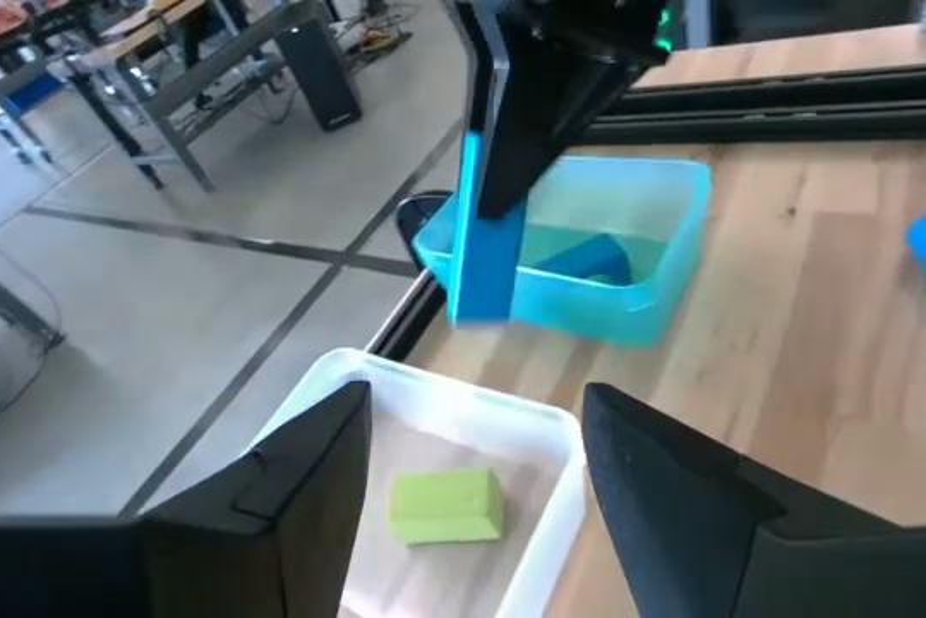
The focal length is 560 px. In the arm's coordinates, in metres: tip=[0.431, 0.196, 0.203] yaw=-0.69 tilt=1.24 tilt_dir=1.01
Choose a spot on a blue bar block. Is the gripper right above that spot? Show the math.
Blue bar block: at (486, 232)
Where the gripper would land: below the image
Gap right in the image ~ 0.000 m
Gap up in the image ~ 0.092 m
Image right, in the arm's axes = (cos(yaw), sin(yaw)) = (cos(-0.69), sin(-0.69)) = (0.771, -0.637)
Image up, in the arm's axes = (-sin(yaw), cos(yaw)) = (0.637, 0.771)
Move = gap right * image right + gap up * image up = 0.000 * (0.771, -0.637) + 0.092 * (0.637, 0.771) = (0.059, 0.071) m
Target = tip + move = (0.431, 0.196) + (0.059, 0.071) = (0.490, 0.267) m
Length of the move = sqrt(0.059**2 + 0.071**2) = 0.092 m
Lined up (within 0.02 m)? 0.092 >= 0.02, so no
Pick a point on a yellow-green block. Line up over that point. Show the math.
Yellow-green block: at (446, 505)
Where the gripper would land: below the image
Gap right in the image ~ -0.074 m
Gap up in the image ~ 0.093 m
Image right, in the arm's axes = (cos(yaw), sin(yaw)) = (cos(-0.69), sin(-0.69)) = (0.771, -0.637)
Image up, in the arm's axes = (-sin(yaw), cos(yaw)) = (0.637, 0.771)
Move = gap right * image right + gap up * image up = -0.074 * (0.771, -0.637) + 0.093 * (0.637, 0.771) = (0.002, 0.119) m
Target = tip + move = (0.431, 0.196) + (0.002, 0.119) = (0.433, 0.315) m
Length of the move = sqrt(0.002**2 + 0.119**2) = 0.119 m
Lined up before the move (within 0.02 m)? 0.119 >= 0.02, so no
